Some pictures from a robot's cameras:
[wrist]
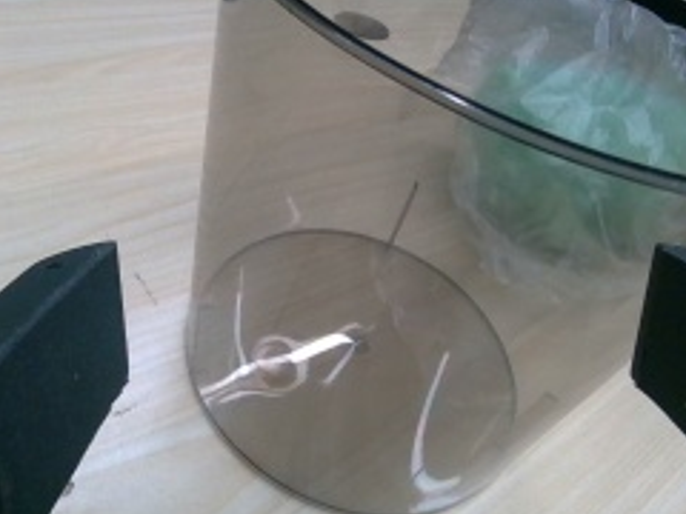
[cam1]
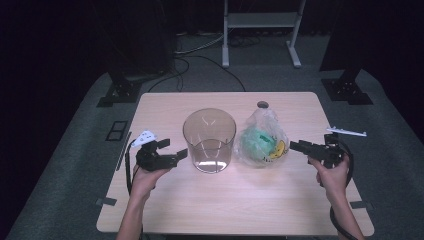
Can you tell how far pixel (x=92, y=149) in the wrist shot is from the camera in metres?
It's about 0.305 metres away.

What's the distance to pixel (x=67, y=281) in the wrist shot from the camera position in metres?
Somewhere near 0.078 metres.

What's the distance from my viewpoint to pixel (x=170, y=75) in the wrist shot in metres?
0.372 metres.

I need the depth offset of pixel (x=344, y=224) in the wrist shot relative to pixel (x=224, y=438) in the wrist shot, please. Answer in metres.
That's about -0.091 metres.

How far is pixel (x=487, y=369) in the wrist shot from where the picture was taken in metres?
It's 0.146 metres away.

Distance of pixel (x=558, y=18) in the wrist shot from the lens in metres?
Around 0.215 metres.

